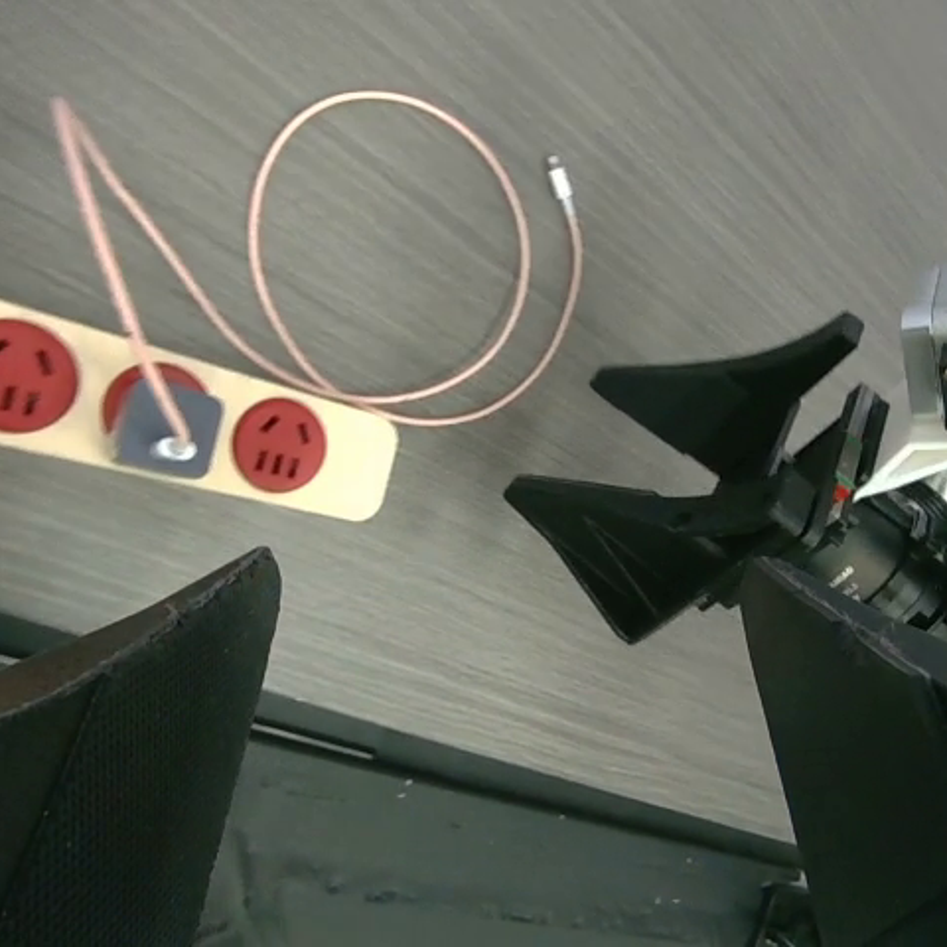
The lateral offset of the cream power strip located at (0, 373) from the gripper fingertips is 16.7 cm to the left.
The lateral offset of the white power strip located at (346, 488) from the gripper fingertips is 7.3 cm to the left.
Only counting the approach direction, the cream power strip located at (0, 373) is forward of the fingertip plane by 10.2 cm.
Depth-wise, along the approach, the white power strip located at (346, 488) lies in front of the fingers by 11.9 cm.
